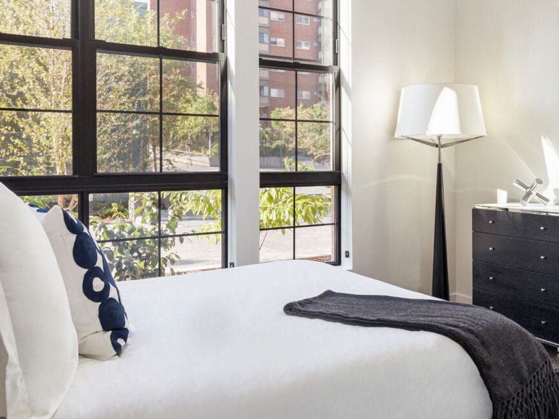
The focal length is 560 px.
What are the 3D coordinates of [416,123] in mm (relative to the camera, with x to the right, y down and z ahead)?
(904, -563, 3606)

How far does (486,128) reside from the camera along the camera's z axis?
3948 mm

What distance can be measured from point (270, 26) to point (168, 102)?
0.84 metres

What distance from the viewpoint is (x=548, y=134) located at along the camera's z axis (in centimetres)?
348

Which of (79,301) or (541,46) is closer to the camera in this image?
(79,301)

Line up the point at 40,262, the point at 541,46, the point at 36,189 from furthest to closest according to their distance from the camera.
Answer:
the point at 541,46, the point at 36,189, the point at 40,262

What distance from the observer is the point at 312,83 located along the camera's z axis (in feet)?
12.2

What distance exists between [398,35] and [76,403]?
3394 millimetres

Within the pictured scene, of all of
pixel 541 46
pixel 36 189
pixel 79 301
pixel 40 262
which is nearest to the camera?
pixel 40 262

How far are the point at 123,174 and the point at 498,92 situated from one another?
257 cm

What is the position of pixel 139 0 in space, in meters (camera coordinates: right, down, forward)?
(-0.77, -1.16, 3.14)

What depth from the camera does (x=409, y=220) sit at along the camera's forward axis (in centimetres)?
408

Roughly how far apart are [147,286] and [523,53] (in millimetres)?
2874

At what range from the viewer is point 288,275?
239cm

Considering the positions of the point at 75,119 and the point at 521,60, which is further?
the point at 521,60

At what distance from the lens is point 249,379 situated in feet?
4.32

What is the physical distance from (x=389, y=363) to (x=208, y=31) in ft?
8.26

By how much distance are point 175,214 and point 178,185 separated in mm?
168

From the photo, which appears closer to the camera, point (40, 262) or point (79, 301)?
point (40, 262)

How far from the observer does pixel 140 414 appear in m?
1.20

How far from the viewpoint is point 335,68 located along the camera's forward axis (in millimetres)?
3774

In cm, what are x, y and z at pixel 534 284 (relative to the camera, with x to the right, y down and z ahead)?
(146, 43, 313)

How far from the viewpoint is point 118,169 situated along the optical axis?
3.14 metres
